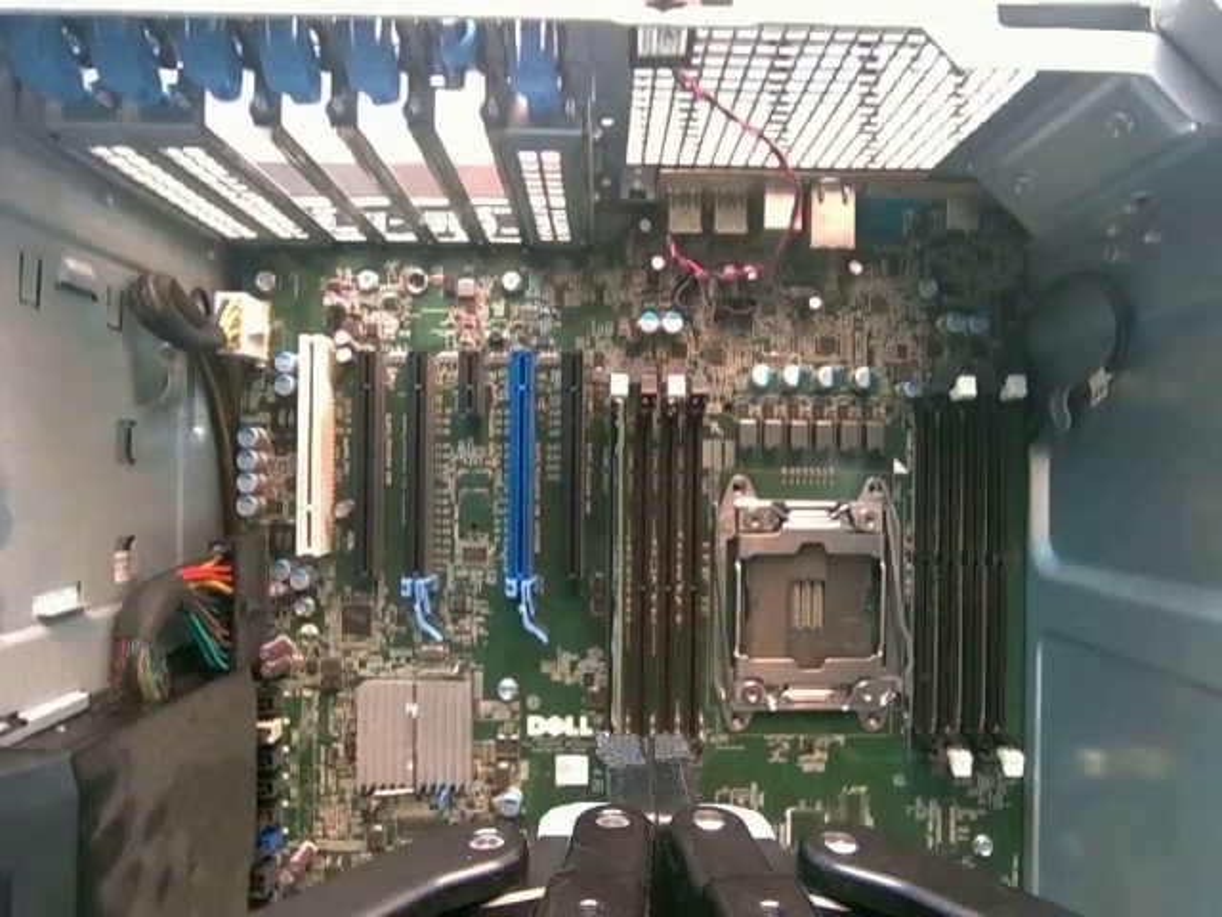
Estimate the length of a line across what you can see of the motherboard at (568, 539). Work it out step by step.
Physical size ≈ 30.9 cm
Edges: (271, 539), (1024, 541)
Size in the image = √((1024 - 271)² + (541 - 539)²) = 753 px
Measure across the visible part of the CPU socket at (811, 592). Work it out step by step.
Physical size ≈ 8.5 cm
Edges: (810, 708), (813, 500)
Size in the image = √((813 - 810)² + (708 - 500)²) = 208 px
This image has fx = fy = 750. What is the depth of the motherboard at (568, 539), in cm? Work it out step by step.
Distance from the camera = focal length × physical size / size in the image = 750 × 30.9 / 753 = 30.8 cm
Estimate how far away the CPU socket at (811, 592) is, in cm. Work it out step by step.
Distance from the camera = focal length × physical size / size in the image = 750 × 8.5 / 208 = 30.6 cm
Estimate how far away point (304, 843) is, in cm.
30.6
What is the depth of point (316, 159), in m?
0.223
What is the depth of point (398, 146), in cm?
21.3
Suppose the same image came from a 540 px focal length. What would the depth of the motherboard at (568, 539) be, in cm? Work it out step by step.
Distance from the camera = focal length × physical size / size in the image = 540 × 30.9 / 753 = 22.2 cm
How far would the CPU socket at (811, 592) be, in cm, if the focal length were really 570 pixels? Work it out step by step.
Distance from the camera = focal length × physical size / size in the image = 570 × 8.5 / 208 = 23.3 cm
